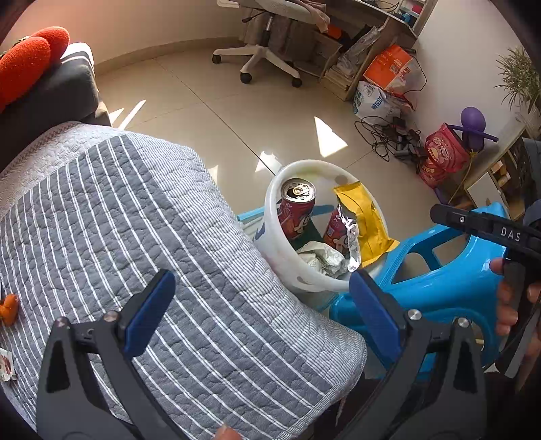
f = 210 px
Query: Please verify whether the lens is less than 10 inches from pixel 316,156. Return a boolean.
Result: false
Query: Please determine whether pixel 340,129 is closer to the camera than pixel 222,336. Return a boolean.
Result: false
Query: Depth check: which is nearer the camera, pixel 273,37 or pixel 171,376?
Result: pixel 171,376
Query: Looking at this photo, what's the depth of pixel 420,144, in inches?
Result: 37.6 inches
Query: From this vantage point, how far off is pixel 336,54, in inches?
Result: 39.9 inches
